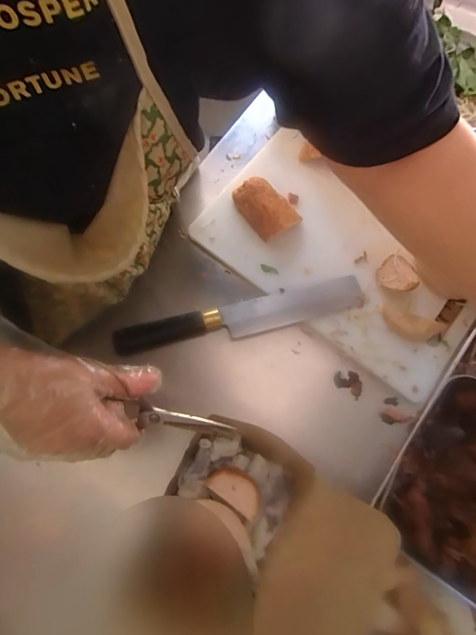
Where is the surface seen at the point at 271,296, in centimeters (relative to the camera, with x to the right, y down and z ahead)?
(4.2, -2.6, 48.4)

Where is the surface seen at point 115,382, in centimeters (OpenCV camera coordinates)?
(-10.9, 5.8, 34.8)

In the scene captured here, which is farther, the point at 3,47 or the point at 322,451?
the point at 322,451

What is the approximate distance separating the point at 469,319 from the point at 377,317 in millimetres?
109

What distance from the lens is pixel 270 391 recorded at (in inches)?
18.45

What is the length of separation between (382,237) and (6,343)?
43.1 centimetres

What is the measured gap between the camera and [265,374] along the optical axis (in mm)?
472

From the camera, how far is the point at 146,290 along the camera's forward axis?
1.716ft

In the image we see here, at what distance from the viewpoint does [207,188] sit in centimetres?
53.6

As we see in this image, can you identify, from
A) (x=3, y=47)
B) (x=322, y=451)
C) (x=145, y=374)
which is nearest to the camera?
(x=3, y=47)

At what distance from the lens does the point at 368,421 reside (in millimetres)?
457

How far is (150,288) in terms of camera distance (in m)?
0.525

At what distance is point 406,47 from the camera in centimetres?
22.6

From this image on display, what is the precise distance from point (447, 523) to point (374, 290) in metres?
0.258

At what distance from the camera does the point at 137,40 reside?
198 mm

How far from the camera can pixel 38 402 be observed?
30.4 cm

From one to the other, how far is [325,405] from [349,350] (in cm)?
7.1

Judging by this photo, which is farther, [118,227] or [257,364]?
[257,364]

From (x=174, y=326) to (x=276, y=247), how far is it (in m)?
0.164

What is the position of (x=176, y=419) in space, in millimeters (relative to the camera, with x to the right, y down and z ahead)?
(-58, 97, 372)

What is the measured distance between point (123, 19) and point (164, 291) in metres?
0.359

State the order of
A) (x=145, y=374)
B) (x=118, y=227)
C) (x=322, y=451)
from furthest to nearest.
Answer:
1. (x=322, y=451)
2. (x=145, y=374)
3. (x=118, y=227)

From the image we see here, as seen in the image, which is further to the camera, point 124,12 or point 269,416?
point 269,416
